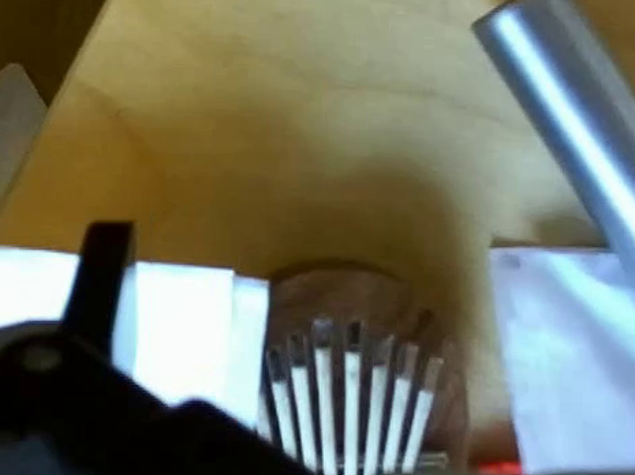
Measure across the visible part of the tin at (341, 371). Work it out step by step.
Actual size ~ 4.0 cm
Endpoints: (264, 368), (460, 378)
Size in pixels = sqrt((460 - 264)**2 + (378 - 368)**2) = 196 px
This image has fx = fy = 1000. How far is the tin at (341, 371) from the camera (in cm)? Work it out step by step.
Depth = focal length * actual size / size in pixels = 1000 * 4.0 / 196 = 20.4 cm
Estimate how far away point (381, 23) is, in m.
0.223
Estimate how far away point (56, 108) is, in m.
0.221
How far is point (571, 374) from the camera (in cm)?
20.8
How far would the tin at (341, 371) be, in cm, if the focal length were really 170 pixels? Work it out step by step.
Depth = focal length * actual size / size in pixels = 170 * 4.0 / 196 = 3.5 cm
